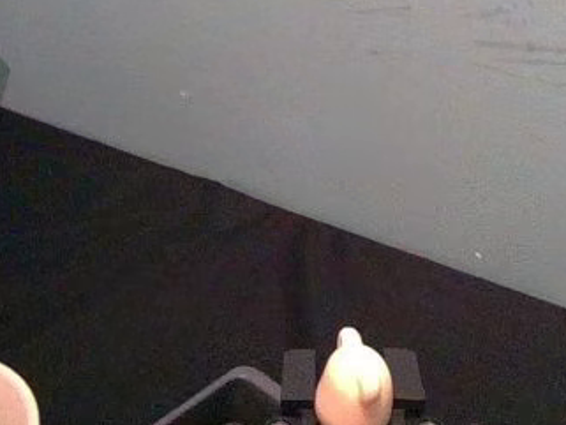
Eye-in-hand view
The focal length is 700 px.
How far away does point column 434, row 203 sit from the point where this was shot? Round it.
I'd estimate 48 cm.
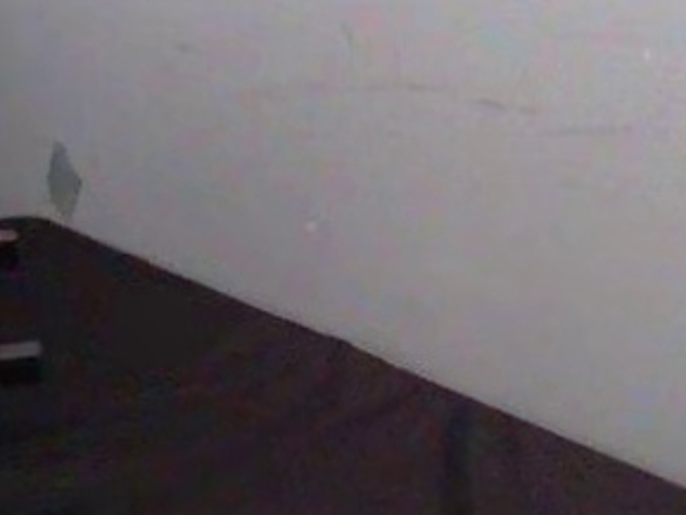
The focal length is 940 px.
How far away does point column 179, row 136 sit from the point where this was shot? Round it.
I'd estimate 71 cm.
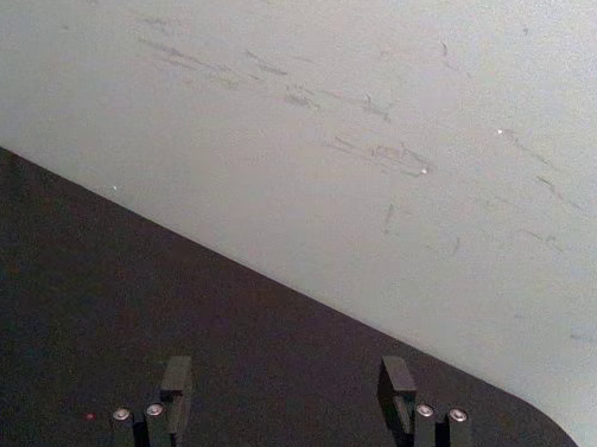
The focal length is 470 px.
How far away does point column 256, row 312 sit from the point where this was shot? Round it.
I'd estimate 40 cm.
